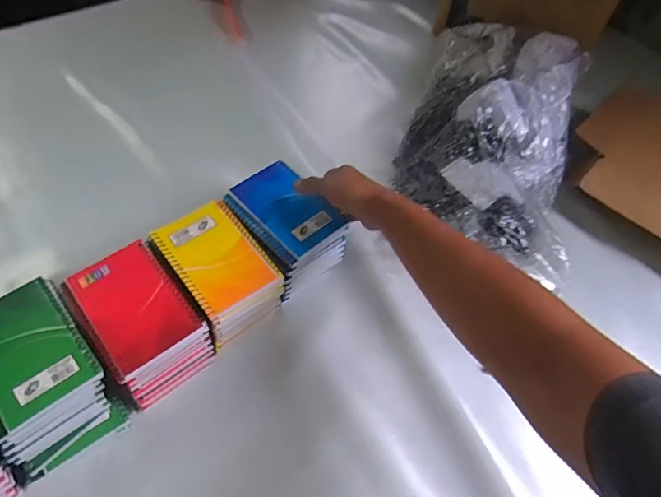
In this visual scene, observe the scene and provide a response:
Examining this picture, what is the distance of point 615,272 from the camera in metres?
0.60

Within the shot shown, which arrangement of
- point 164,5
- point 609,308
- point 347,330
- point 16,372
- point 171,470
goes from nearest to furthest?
point 16,372 → point 171,470 → point 347,330 → point 609,308 → point 164,5

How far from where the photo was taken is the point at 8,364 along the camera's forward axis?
16.01 inches

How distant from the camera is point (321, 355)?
1.686 ft

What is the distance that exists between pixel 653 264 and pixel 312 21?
0.74 metres

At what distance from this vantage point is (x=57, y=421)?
41.4 cm

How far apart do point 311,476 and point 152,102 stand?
65.5 cm

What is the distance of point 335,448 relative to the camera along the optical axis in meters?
0.46

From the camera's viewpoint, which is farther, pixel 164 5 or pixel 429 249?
pixel 164 5

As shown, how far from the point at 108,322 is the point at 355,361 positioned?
0.26m

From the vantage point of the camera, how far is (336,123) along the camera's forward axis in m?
0.86

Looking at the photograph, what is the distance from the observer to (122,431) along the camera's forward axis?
0.46 meters

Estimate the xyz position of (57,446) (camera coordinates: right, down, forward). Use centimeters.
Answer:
(-25.5, 18.5, 43.1)

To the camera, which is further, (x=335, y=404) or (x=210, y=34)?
(x=210, y=34)

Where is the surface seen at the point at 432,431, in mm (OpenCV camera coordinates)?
(104, 186, 467)

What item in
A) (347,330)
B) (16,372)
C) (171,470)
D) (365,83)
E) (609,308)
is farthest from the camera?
(365,83)

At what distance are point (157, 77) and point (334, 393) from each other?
646 millimetres

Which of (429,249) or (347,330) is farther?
(347,330)

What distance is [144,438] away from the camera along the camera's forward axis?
1.497 feet

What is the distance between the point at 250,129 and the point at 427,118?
0.29 meters

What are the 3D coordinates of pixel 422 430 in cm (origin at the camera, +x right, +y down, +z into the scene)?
(9.4, 18.6, 46.9)

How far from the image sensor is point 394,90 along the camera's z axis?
82.6cm

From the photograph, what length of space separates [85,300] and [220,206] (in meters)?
0.17
